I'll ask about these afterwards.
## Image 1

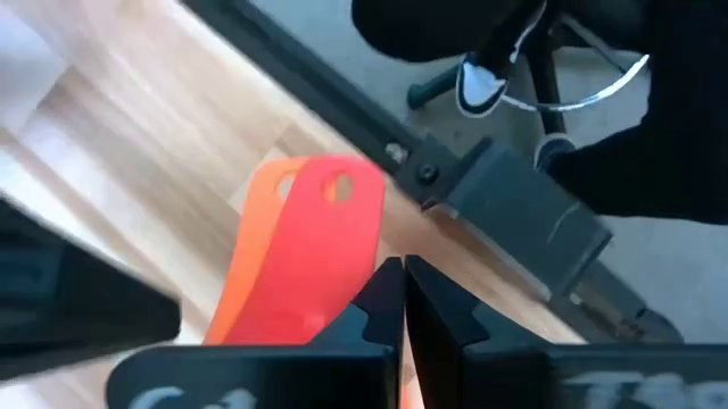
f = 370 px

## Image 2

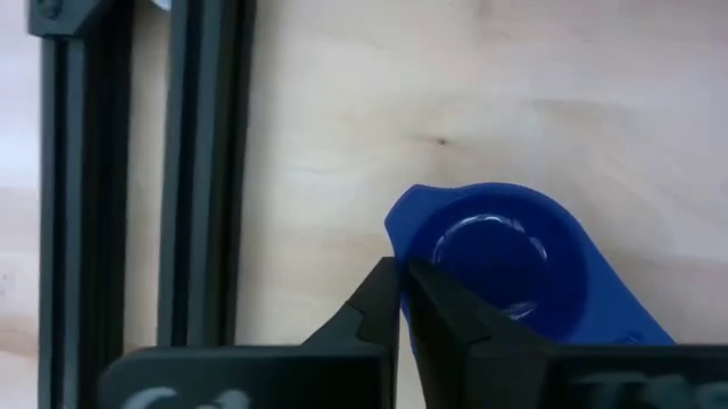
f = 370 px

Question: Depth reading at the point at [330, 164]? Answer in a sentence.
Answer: That's 130 millimeters.

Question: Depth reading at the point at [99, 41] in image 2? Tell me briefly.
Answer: 134 millimeters.

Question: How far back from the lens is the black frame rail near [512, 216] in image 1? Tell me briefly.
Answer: 97 millimeters or so.

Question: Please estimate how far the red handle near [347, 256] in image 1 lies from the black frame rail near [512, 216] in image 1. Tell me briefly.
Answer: 46 millimeters or so.

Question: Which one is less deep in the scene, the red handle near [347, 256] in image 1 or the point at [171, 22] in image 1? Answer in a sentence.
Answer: The red handle near [347, 256] in image 1 is closest.

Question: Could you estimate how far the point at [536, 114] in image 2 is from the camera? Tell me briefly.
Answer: About 116 millimeters.

